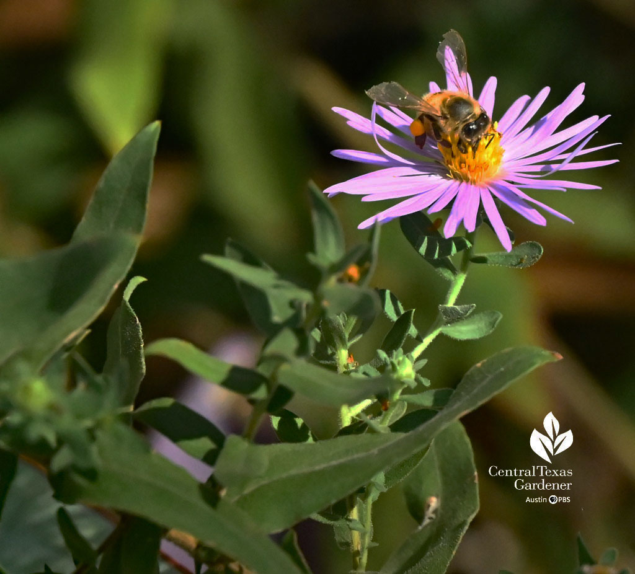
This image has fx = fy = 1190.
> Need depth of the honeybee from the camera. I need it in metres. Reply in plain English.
The estimated depth of the honeybee from the camera is 0.151 m.
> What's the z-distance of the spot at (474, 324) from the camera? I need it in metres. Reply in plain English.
From the lens, the spot at (474, 324) is about 0.117 m away.
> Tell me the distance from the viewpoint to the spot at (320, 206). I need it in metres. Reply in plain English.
The spot at (320, 206) has a depth from the camera of 0.096 m.
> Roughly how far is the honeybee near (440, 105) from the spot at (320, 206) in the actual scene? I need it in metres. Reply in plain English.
In the real scene, the honeybee near (440, 105) and the spot at (320, 206) are separated by 0.059 m, point to point.
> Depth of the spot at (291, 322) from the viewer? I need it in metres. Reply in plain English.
As far as I can tell, the spot at (291, 322) is 0.098 m from the camera.
